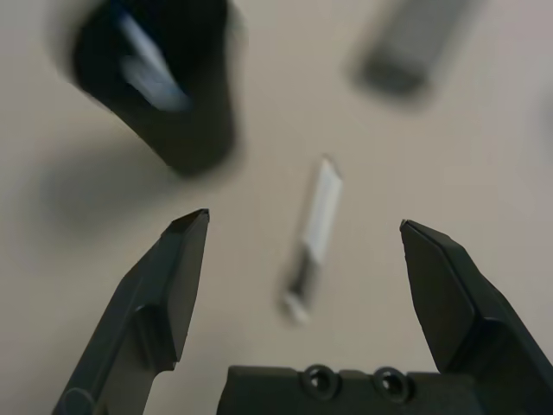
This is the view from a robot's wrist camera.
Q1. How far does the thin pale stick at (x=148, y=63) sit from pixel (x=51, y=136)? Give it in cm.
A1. 17.9 centimetres

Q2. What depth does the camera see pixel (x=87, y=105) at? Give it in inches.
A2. 11.6 inches

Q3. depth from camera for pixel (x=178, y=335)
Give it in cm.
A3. 9.1 centimetres

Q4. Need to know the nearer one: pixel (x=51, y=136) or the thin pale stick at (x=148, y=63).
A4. The thin pale stick at (x=148, y=63)

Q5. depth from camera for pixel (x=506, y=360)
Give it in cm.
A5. 7.3 centimetres

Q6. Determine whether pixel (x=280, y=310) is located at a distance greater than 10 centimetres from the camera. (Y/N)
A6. Y

